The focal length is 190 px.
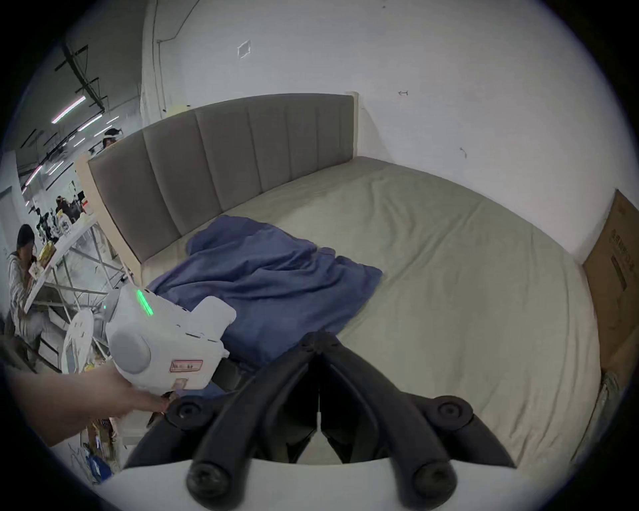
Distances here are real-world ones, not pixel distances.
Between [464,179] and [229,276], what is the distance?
1.002 meters

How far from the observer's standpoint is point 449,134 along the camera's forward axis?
60.1 centimetres

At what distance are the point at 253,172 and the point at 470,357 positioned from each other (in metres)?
0.744

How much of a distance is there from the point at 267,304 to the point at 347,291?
0.453 feet

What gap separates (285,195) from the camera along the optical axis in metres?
0.616

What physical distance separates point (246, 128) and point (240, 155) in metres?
0.091

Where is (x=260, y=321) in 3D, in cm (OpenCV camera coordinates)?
(-9.4, 10.5, 28.2)

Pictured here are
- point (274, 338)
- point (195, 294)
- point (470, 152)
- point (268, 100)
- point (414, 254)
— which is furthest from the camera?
point (470, 152)

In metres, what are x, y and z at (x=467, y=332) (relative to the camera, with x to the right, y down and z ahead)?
(0.251, 0.130, 0.239)

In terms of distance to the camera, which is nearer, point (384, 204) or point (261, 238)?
point (261, 238)

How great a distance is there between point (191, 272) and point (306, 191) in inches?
17.57

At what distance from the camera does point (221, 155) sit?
1.530 ft

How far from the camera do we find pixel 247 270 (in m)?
0.356

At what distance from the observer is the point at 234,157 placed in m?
0.503

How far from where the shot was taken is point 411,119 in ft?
2.236

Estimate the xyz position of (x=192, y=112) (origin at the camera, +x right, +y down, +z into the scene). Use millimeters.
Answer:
(-341, -386, 334)

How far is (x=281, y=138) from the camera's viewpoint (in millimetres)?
594

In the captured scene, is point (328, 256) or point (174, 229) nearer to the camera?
point (328, 256)

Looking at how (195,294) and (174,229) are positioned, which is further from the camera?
(174,229)

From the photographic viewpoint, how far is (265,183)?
63.8 centimetres

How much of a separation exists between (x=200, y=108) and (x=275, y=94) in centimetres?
27.6

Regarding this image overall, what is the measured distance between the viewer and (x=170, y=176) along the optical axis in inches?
14.93

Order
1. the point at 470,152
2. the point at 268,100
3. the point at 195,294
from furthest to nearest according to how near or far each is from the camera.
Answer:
the point at 470,152 → the point at 268,100 → the point at 195,294
